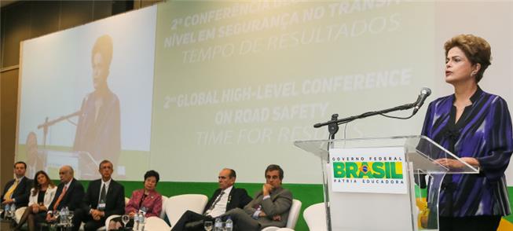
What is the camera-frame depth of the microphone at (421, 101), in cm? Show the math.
Edge pixels: (429, 88), (412, 114)
True size across the view ≈ 14.1 cm
Size in the image = √((429 - 412)² + (114 - 88)²) = 31 px
Focal length ≈ 590 px
Depth = focal length · true size / size in the image = 590 · 14.1 / 31 = 268.4 cm
